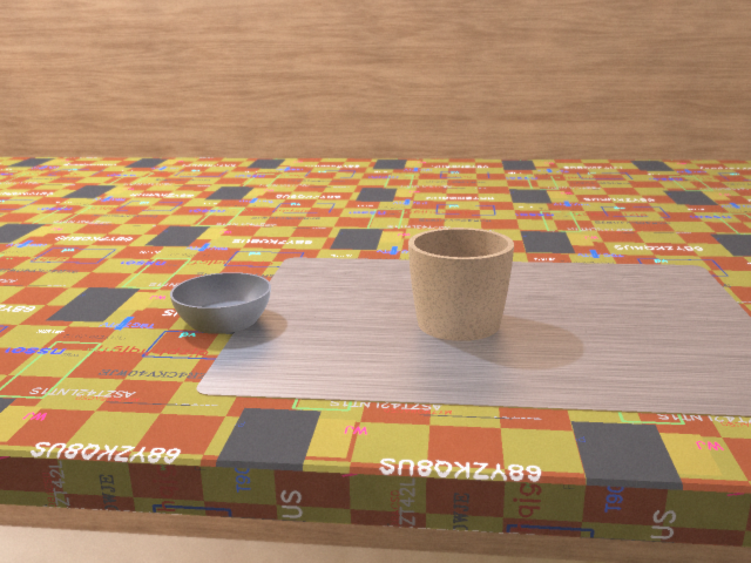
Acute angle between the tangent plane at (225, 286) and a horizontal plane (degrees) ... 68
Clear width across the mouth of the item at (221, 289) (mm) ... 57
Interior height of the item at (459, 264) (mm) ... 48
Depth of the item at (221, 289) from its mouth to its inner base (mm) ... 16
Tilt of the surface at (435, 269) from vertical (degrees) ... 3
